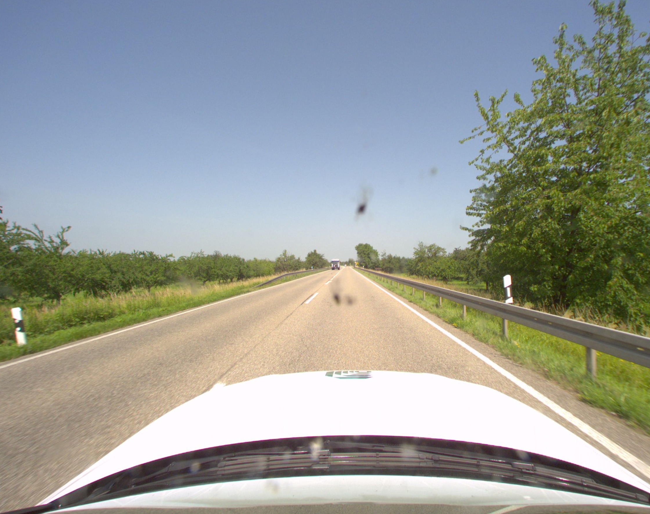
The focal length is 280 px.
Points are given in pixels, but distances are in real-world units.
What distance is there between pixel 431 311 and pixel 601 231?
5.15 m

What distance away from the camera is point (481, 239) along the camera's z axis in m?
12.8

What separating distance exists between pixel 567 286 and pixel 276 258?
48.5 metres

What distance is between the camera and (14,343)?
22.6 ft

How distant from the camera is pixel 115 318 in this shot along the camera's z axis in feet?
30.0

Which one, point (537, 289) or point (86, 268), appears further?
point (86, 268)

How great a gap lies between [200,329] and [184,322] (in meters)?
1.38

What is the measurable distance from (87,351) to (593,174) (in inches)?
468

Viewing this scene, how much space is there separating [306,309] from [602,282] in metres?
8.78

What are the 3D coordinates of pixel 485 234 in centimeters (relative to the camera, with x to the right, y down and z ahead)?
(712, -98, 1204)

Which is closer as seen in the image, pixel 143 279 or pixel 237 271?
pixel 143 279

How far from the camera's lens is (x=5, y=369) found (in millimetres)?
4700

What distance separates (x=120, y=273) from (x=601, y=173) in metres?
33.6

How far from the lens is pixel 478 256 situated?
41.2ft

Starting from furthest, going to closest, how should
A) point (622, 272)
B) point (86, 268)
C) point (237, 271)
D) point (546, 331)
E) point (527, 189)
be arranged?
point (237, 271) > point (86, 268) > point (527, 189) > point (622, 272) > point (546, 331)

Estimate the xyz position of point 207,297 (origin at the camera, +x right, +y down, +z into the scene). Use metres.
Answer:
(-5.76, 1.99, 14.35)

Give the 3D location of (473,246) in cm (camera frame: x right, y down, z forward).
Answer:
(679, -45, 1242)

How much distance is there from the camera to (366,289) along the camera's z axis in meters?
17.0

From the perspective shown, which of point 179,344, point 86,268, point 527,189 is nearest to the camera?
point 179,344

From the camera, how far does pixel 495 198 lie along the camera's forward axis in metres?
9.94

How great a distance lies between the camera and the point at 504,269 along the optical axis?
1068cm

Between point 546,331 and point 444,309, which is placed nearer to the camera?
point 546,331

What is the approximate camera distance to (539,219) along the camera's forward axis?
8.41 metres
